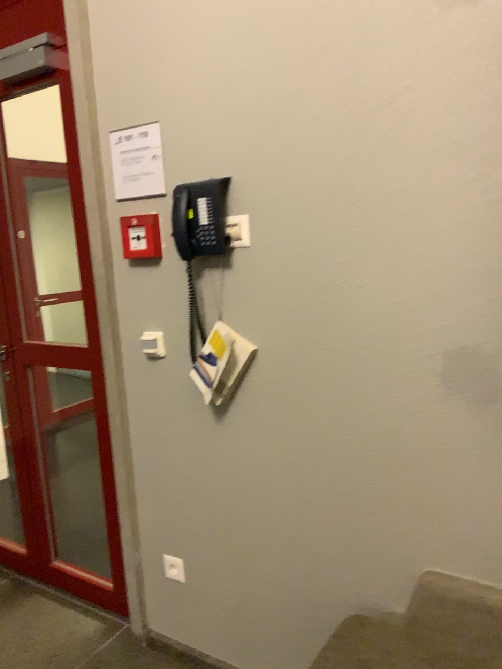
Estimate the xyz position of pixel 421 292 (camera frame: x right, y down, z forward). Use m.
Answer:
(0.41, -0.08, 1.31)

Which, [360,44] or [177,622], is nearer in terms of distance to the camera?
[360,44]

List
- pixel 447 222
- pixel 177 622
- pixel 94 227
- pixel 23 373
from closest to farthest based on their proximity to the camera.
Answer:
pixel 447 222
pixel 94 227
pixel 177 622
pixel 23 373

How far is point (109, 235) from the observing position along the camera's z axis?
1823 millimetres

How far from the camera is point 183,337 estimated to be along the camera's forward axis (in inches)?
68.3

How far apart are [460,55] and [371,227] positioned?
1.34 feet

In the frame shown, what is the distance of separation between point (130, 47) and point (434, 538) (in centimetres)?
163

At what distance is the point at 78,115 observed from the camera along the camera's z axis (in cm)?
185

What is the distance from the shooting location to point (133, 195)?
5.74 ft

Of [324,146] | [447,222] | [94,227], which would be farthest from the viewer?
[94,227]

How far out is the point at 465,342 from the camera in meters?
1.28

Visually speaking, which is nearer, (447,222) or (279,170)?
(447,222)

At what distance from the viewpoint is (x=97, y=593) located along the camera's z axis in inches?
89.5

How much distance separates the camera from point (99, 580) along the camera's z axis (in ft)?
7.56

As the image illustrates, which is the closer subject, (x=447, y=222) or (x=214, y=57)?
(x=447, y=222)

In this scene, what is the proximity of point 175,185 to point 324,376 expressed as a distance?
2.34ft

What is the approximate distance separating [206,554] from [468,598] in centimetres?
85

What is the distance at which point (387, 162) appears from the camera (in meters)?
1.31

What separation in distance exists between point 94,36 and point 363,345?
128 cm

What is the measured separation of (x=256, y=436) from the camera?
1.65m

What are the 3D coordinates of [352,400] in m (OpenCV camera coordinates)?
(0.27, 0.19, 1.46)

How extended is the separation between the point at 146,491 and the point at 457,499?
1.07 metres

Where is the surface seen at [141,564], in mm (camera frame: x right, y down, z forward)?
(-398, 869, 2027)
